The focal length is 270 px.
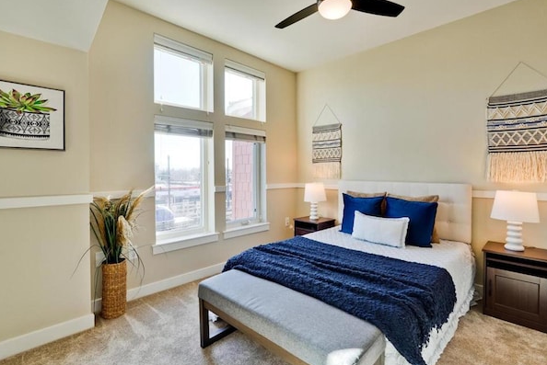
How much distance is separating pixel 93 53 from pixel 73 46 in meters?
0.32

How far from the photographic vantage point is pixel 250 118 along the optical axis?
4.01m

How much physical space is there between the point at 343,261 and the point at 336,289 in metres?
0.54

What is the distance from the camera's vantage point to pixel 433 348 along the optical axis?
180 cm

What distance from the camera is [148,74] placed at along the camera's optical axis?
9.39 feet

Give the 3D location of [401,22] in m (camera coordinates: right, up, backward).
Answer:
(1.38, 1.74, -2.95)

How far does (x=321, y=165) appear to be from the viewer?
4192 mm

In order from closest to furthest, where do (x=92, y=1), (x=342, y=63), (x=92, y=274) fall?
(x=92, y=1)
(x=92, y=274)
(x=342, y=63)

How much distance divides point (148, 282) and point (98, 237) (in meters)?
0.73

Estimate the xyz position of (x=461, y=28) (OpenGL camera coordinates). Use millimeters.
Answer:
(2009, 1643, -2909)

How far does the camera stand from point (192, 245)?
10.7 feet

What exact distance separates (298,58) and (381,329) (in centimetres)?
354

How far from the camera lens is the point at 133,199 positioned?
2.73m

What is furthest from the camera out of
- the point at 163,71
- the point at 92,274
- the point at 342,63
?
the point at 342,63

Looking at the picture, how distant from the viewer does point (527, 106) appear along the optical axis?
8.39 ft

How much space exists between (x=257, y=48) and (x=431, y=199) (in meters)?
2.79

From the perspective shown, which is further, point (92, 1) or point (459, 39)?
point (459, 39)

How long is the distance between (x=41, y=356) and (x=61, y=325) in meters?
0.24

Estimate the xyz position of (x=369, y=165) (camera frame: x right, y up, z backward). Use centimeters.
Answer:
(129, 22, -368)

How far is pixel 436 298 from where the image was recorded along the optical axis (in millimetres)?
1837

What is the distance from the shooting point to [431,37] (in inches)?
123

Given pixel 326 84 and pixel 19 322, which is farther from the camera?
pixel 326 84
